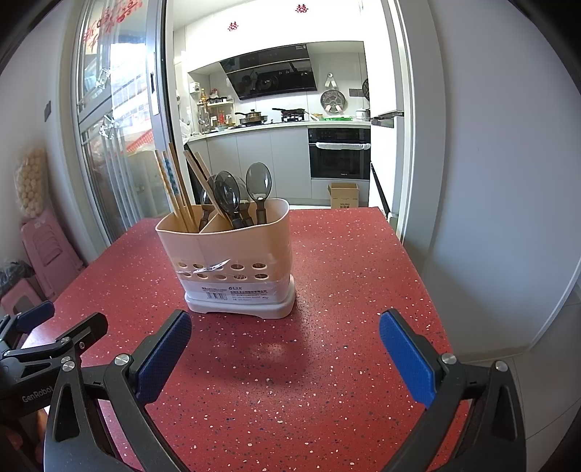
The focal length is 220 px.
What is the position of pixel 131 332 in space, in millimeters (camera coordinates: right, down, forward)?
(-226, 124, 256)

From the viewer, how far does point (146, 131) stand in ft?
1.960

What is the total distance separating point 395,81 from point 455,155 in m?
0.238

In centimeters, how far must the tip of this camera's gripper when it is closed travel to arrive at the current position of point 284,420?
12.6

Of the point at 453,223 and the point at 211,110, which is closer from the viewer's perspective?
the point at 453,223

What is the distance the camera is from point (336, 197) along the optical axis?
68.75 inches

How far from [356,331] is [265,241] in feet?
0.493

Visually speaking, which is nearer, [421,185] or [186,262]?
[186,262]

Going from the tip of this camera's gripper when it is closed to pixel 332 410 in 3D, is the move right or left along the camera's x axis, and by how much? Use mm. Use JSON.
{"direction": "right", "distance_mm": 44}

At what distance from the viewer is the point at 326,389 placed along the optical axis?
18.6 cm

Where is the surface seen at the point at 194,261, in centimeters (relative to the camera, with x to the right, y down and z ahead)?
(-10.3, 1.5, 24.0)

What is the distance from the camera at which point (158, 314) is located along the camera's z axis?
28.8 cm

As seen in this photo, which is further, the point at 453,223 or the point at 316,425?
the point at 453,223

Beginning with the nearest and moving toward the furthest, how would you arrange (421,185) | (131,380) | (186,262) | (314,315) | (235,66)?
(131,380) < (186,262) < (314,315) < (421,185) < (235,66)

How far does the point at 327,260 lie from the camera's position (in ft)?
1.232

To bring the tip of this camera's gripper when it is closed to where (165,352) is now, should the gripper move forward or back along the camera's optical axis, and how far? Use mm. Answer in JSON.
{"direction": "back", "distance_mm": 54}

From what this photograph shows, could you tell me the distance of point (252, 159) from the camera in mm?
1958

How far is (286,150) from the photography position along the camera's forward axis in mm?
1828

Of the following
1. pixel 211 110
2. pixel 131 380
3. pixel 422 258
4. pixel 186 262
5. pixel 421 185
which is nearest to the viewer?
pixel 131 380

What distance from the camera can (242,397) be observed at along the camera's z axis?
0.185m

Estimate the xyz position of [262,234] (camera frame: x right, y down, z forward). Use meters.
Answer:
(-0.021, -0.013, 0.212)

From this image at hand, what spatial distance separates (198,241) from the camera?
22.0 centimetres

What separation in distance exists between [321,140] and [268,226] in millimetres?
1754

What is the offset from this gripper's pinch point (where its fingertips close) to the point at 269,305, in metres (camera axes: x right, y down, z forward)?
(-0.019, 0.033, 0.138)

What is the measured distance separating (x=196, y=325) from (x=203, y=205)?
0.525ft

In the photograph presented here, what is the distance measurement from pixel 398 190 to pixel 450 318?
0.404 meters

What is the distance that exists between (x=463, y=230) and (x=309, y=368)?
0.436 m
